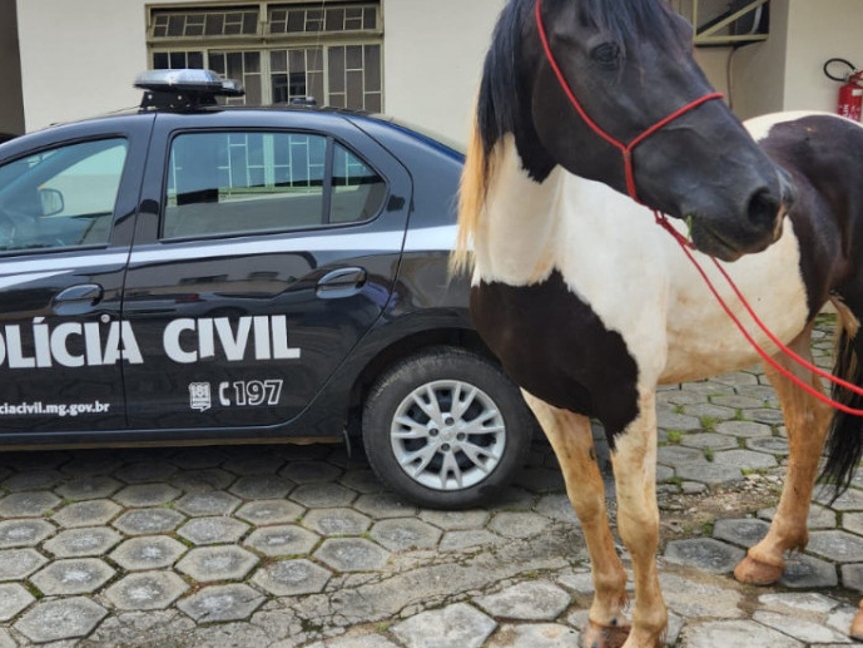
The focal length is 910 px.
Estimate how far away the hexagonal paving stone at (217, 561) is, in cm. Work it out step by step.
Edges: (176, 566), (258, 560)
Actual size ≈ 30.7 cm
Apparent size = √((258 − 176)² + (566 − 560)²) = 82 px
Depth = focal length × actual size ÷ apparent size = 910 × 30.7 ÷ 82 = 340.7 cm
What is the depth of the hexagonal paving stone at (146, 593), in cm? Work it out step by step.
Edges: (104, 594), (189, 587)
Actual size ≈ 30.0 cm
Apparent size = √((189 − 104)² + (594 − 587)²) = 85 px
Depth = focal length × actual size ÷ apparent size = 910 × 30.0 ÷ 85 = 321.2 cm
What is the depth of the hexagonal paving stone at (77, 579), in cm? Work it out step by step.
Edges: (30, 579), (114, 572)
Actual size ≈ 30.7 cm
Apparent size = √((114 − 30)² + (579 − 572)²) = 84 px
Depth = focal length × actual size ÷ apparent size = 910 × 30.7 ÷ 84 = 332.6 cm
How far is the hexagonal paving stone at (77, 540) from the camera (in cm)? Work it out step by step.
Edges: (43, 546), (120, 539)
Actual size ≈ 30.3 cm
Apparent size = √((120 − 43)² + (546 − 539)²) = 77 px
Depth = focal length × actual size ÷ apparent size = 910 × 30.3 ÷ 77 = 358.1 cm
